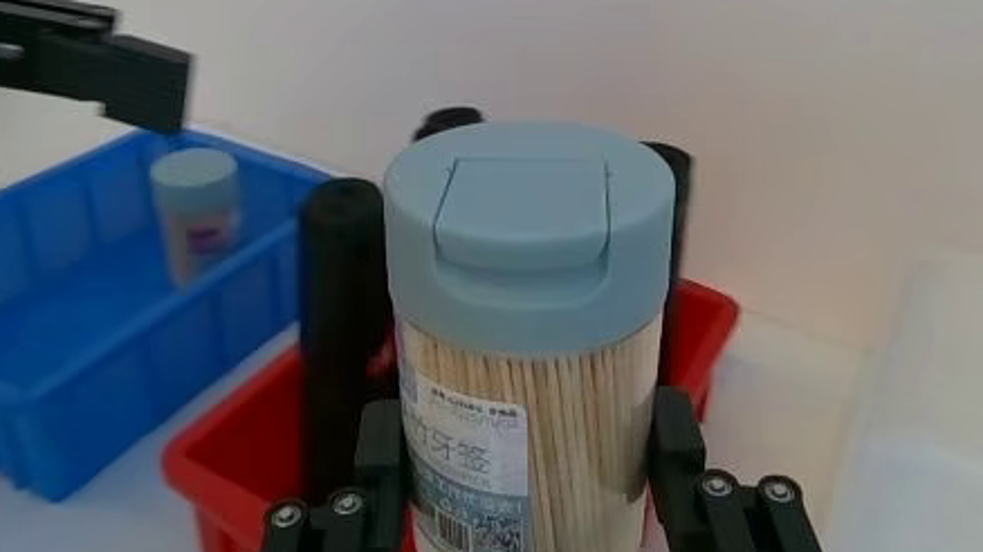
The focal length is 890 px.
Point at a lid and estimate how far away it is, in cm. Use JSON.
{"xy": [526, 230], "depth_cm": 12.4}
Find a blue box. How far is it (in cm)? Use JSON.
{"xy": [93, 360], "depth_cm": 39.9}
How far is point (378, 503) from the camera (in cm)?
14.4
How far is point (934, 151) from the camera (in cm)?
47.6
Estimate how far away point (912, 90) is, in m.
0.47
